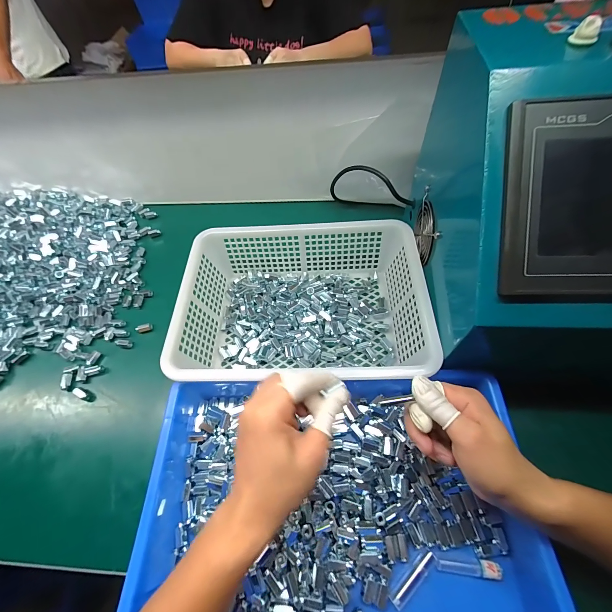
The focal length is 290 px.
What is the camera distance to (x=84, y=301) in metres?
0.480

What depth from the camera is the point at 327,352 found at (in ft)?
1.361

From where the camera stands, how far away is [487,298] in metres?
0.244

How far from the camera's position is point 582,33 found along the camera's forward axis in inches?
9.01

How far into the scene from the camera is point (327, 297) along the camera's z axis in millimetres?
448

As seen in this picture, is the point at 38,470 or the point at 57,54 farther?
the point at 57,54

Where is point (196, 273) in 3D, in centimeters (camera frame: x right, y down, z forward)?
(-15.4, -4.5, 41.1)

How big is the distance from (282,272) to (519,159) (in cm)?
33.5

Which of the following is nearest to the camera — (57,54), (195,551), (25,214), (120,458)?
(195,551)

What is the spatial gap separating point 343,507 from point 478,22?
49.4 centimetres

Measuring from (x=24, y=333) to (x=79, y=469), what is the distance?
246 mm

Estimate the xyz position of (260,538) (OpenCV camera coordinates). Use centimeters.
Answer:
(-3.2, 16.3, 20.6)

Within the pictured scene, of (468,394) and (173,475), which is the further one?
(173,475)

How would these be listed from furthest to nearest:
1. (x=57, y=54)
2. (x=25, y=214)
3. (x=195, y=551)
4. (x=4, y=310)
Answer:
(x=57, y=54) > (x=25, y=214) > (x=4, y=310) > (x=195, y=551)

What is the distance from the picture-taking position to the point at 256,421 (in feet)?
0.735

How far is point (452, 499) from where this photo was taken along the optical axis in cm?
31.1

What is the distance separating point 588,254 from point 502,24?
8.96 inches

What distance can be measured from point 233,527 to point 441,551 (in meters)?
0.222

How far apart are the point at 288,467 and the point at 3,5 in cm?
139.3

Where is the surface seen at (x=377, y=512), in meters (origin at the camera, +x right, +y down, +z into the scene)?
(0.075, 0.218, 0.308)

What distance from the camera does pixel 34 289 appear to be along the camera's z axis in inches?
19.71

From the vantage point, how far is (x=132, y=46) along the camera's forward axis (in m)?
1.512
